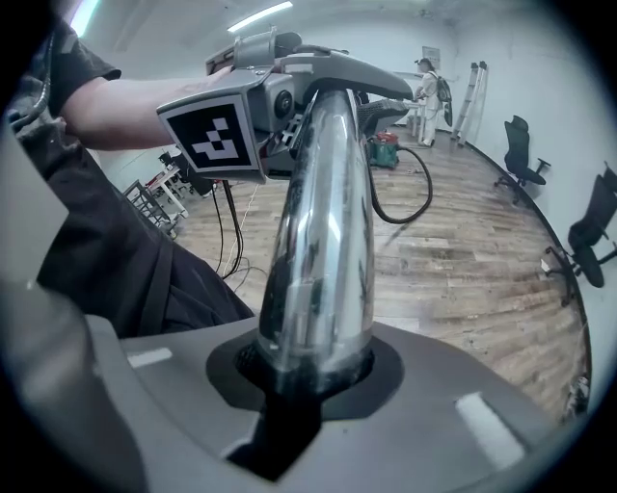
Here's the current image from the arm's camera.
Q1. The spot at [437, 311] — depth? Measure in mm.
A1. around 625mm

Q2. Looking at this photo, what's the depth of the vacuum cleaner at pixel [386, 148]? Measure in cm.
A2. around 142.1cm

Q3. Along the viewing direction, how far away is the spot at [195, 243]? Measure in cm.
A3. around 147.5cm

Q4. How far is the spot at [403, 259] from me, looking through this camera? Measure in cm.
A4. around 88.1cm

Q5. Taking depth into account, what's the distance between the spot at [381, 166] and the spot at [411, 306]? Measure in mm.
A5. around 1705mm

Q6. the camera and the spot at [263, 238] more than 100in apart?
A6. no

